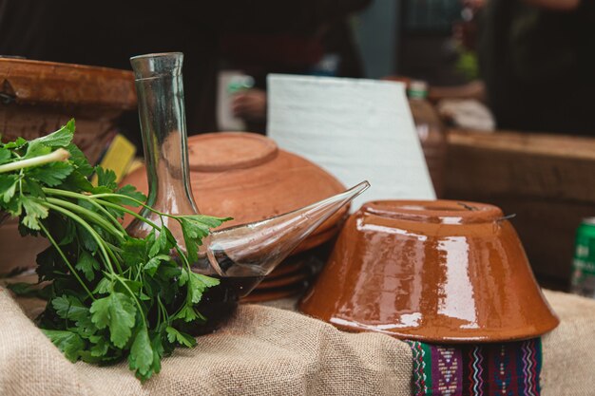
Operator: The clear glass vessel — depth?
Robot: 104.7 centimeters
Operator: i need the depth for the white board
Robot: 138.9 centimeters
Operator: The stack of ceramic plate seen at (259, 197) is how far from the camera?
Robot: 117.0 centimeters
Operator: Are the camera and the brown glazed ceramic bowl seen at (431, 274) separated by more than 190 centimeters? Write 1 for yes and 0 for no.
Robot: 0
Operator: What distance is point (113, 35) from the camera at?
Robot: 177.9 centimeters
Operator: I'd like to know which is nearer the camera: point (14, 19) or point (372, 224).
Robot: point (372, 224)
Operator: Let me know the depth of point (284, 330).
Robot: 105.5 centimeters
